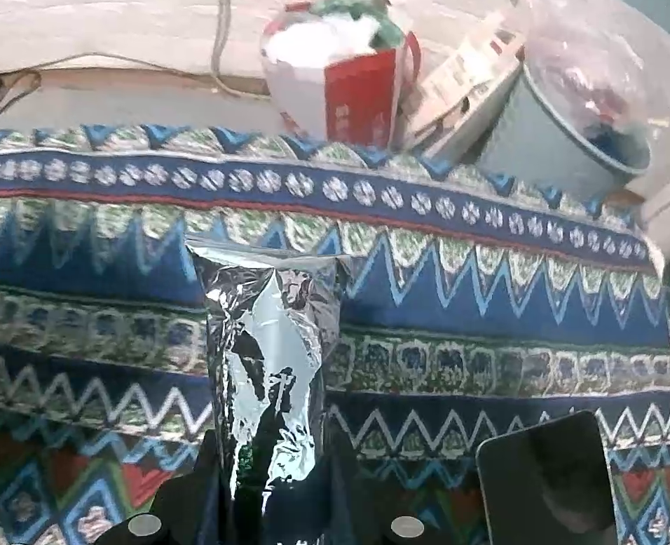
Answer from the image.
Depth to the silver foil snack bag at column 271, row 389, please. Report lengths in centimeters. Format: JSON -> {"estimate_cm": 10.0}
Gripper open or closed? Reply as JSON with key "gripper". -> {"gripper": "closed"}
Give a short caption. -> A gripper is at a shiny silver packet above a blue patterned cloth, with a bin and other items behind.
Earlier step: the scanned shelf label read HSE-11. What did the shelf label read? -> The shelf label read HSE-11.
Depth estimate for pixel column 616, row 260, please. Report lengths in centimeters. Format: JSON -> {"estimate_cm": 22.7}
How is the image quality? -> The image is somewhat soft and grainy, with bright, washed-out areas near the top.
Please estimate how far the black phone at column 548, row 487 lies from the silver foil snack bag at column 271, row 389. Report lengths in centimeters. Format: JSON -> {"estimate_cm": 15.2}
